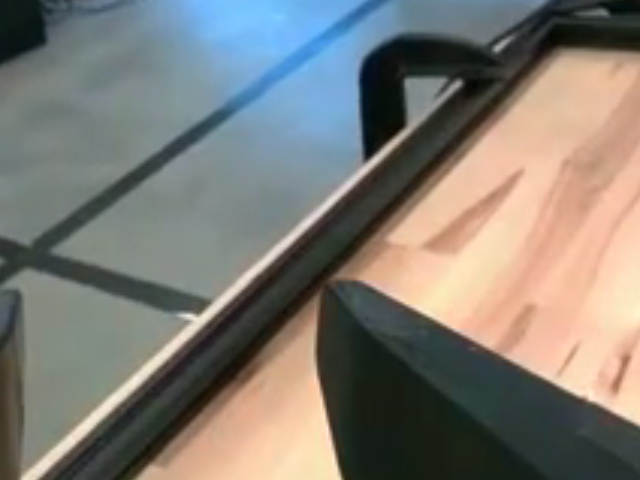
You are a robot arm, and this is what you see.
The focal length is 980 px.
**Along the viewing direction, how far away is pixel column 212, row 128?**
273.7 cm

**Roughly how much farther back than pixel column 418, row 203 is pixel column 155, row 291?**
145.7 cm

**distance from camera to pixel column 560, row 140?**
65.8 cm

**Is it the case that pixel column 442, row 173 lies farther from the camera than pixel column 221, row 167?**
No

**Can you tell how far pixel column 430, row 454 is from the camera?**
8.4 cm

